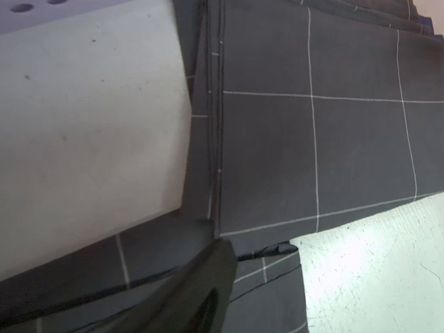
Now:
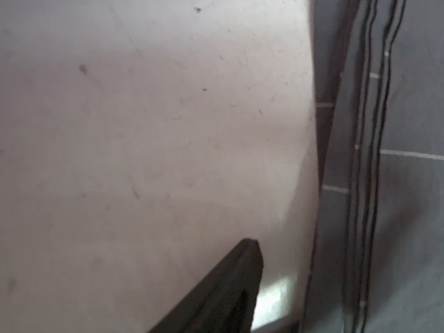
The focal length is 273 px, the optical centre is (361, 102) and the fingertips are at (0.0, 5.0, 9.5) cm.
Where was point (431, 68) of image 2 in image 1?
[252, 47]
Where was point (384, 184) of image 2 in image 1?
[227, 109]
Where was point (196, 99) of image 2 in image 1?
[97, 86]
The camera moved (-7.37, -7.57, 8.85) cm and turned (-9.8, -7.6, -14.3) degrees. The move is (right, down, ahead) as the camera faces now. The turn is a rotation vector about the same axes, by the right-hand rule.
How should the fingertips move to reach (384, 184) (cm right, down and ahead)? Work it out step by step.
Match in image 1: (227, 109)
Lens distortion: small
Without the rotation = (227, 109) rotated by (9.8, 7.6, 14.3) degrees = (275, 35)
Disparity in y = 35 − 184 = -149 px
Pixels from centre = 35 − 102 = -67 px
Depth = (focal length × move down − pixels from centre × move ahead) ÷ disparity = (273 × (-7.57) − (-67) × 8.85) ÷ (-149) = (-2066.61 − (-592.95)) ÷ (-149) = -1473.66 ÷ (-149) = 9.9 cm
Right of the camera ≈ 0.9 cm
Down from the camera ≈ 2.8 cm
Offset = (right, down, depth) − fingertips = (0.9, 2.8, 9.9) − (0.0, 5.0, 9.5) = (0.9, -2.2, 0.4) cm
Is that point where the fingertips would close? no
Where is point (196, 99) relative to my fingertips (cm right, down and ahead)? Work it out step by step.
Match in image 1: (97, 86)
Lens distortion: small
Without the rotation = (97, 86) rotated by (9.8, 7.6, 14.3) degrees = (166, -14)
Disparity in y = -14 − 99 = -113 px
Pixels from centre = -14 − 102 = -116 px
Depth = (focal length × move down − pixels from centre × move ahead) ÷ disparity = (273 × (-7.57) − (-116) × 8.85) ÷ (-113) = (-2066.61 − (-1026.6)) ÷ (-113) = -1040.01 ÷ (-113) = 9.2 cm
Right of the camera = (x − centre x) × depth ÷ focal length = (196 − 361) × 9.2 ÷ 273 = -5.6 cm
Down from the camera = (y − centre y) × depth ÷ focal length = (99 − 102) × 9.2 ÷ 273 = -0.1 cm
Offset = (right, down, depth) − fingertips = (-5.6, -0.1, 9.2) − (0.0, 5.0, 9.5) = (-5.6, -5.1, -0.3) cm
Is that point where the fingertips would close? no
